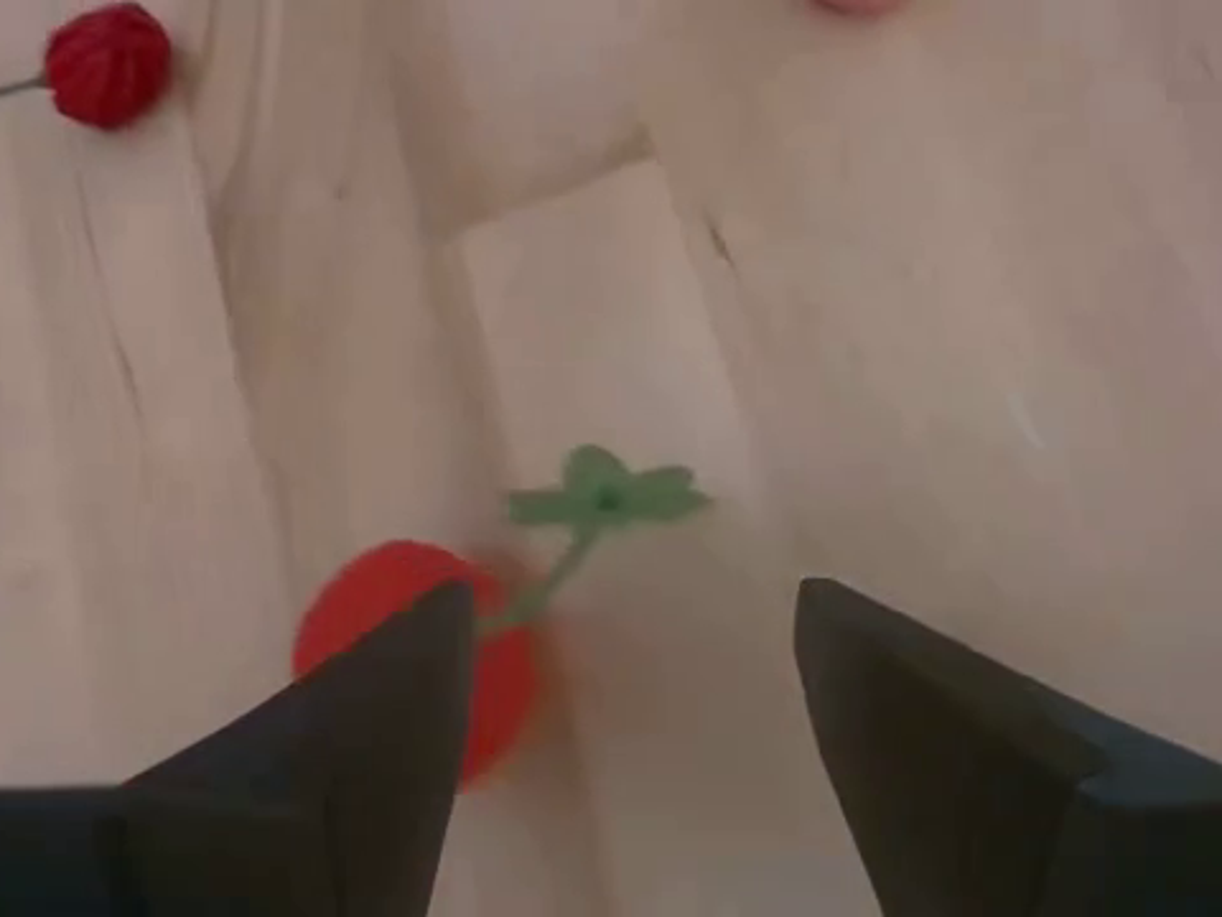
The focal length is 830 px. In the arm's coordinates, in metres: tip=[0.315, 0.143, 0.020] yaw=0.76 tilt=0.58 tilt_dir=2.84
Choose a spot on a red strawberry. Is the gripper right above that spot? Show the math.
Red strawberry: at (367, 602)
Going straight down, the gripper lands at: (688, 599)
Error right in the picture ≈ -0.045 m
Error up in the picture ≈ 0.000 m
Picture right, in the arm's axes = (cos(yaw), sin(yaw)) = (cos(0.76), sin(0.76)) = (0.725, 0.689)
Picture up, in the arm's axes = (-sin(yaw), cos(yaw)) = (-0.689, 0.725)
Move = error right · picture right + error up · picture up = -0.045 · (0.725, 0.689) + 0.000 · (-0.689, 0.725) = (-0.033, -0.031) m
New position = tip + move = (0.315, 0.143) + (-0.033, -0.031) = (0.282, 0.112) m
Distance to move = √((-0.033)² + (-0.031)²) = 0.045 m
Lined up (within 0.02 m)? 0.045 ≥ 0.02, so no
